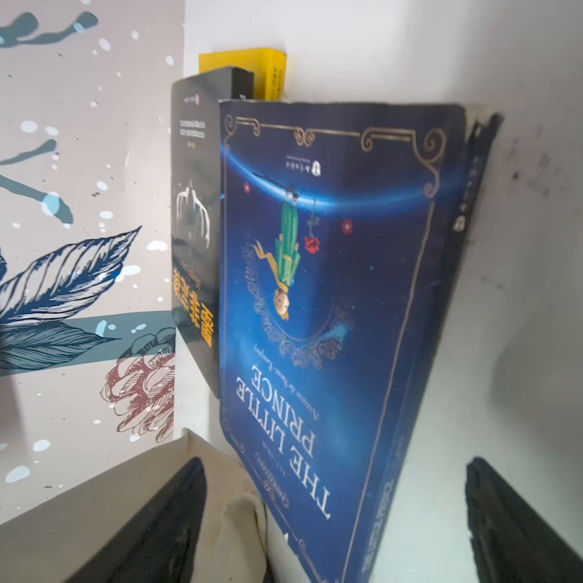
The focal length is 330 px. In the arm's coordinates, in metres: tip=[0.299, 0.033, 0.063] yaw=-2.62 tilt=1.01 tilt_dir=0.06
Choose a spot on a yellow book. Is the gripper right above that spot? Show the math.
Yellow book: pixel (265, 61)
Going straight down, the gripper lands at: (452, 423)
Error right in the image ≈ -0.126 m
Error up in the image ≈ 0.173 m
Image right, in the arm's axes = (cos(yaw), sin(yaw)) = (cos(-2.62), sin(-2.62)) = (-0.867, -0.498)
Image up, in the arm's axes = (-sin(yaw), cos(yaw)) = (0.498, -0.867)
Move = error right * image right + error up * image up = -0.126 * (-0.867, -0.498) + 0.173 * (0.498, -0.867) = (0.195, -0.087) m
Goal = tip + move = (0.299, 0.033) + (0.195, -0.087) = (0.494, -0.054) m
Length of the move = sqrt(0.195^2 + (-0.087)^2) = 0.214 m
Lined up (within 0.02 m)? 0.214 >= 0.02, so no
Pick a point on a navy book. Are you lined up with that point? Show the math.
Navy book: pixel (350, 183)
Going straight down, the gripper lands at: (452, 423)
Error right in the image ≈ -0.022 m
Error up in the image ≈ 0.084 m
Image right, in the arm's axes = (cos(yaw), sin(yaw)) = (cos(-2.62), sin(-2.62)) = (-0.867, -0.498)
Image up, in the arm's axes = (-sin(yaw), cos(yaw)) = (0.498, -0.867)
Move = error right * image right + error up * image up = -0.022 * (-0.867, -0.498) + 0.084 * (0.498, -0.867) = (0.061, -0.062) m
Goal = tip + move = (0.299, 0.033) + (0.061, -0.062) = (0.360, -0.029) m
Length of the move = sqrt(0.061^2 + (-0.062)^2) = 0.087 m
Lined up (within 0.02 m)? 0.087 >= 0.02, so no
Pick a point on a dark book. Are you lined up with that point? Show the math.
Dark book: pixel (197, 94)
Going straight down, the gripper lands at: (452, 423)
Error right in the image ≈ -0.177 m
Error up in the image ≈ 0.166 m
Image right, in the arm's axes = (cos(yaw), sin(yaw)) = (cos(-2.62), sin(-2.62)) = (-0.867, -0.498)
Image up, in the arm's axes = (-sin(yaw), cos(yaw)) = (0.498, -0.867)
Move = error right * image right + error up * image up = -0.177 * (-0.867, -0.498) + 0.166 * (0.498, -0.867) = (0.236, -0.056) m
Goal = tip + move = (0.299, 0.033) + (0.236, -0.056) = (0.535, -0.023) m
Length of the move = sqrt(0.236^2 + (-0.056)^2) = 0.243 m
Lined up (within 0.02 m)? 0.243 >= 0.02, so no
